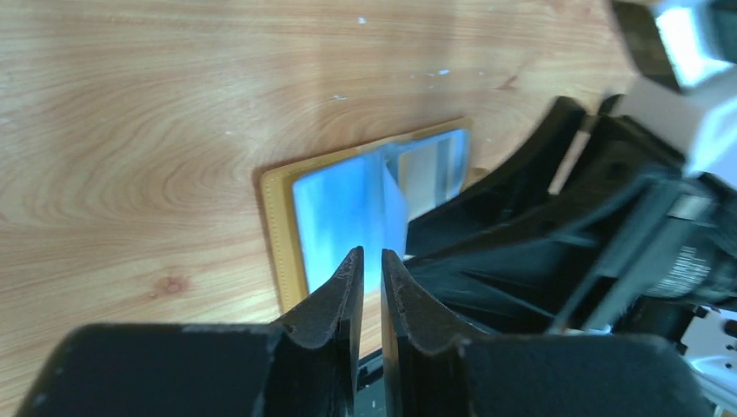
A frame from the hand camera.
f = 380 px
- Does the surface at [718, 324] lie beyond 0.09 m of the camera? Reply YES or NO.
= YES
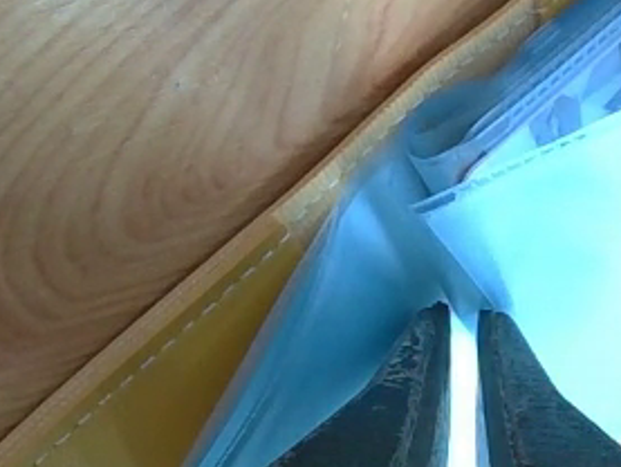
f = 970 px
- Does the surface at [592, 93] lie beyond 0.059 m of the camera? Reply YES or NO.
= YES
